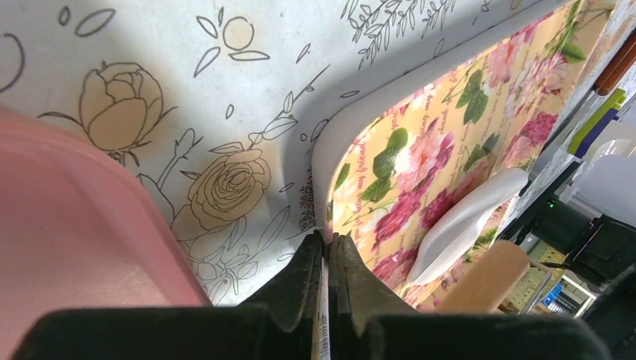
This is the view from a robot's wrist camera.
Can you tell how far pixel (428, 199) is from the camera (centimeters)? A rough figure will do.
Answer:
Approximately 21 cm.
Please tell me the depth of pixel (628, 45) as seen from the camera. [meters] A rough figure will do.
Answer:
Approximately 0.35 m.
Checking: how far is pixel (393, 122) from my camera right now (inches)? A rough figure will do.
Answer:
Approximately 6 in.
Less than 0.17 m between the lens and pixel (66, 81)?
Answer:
Yes.
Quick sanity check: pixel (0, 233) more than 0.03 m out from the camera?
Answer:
Yes.
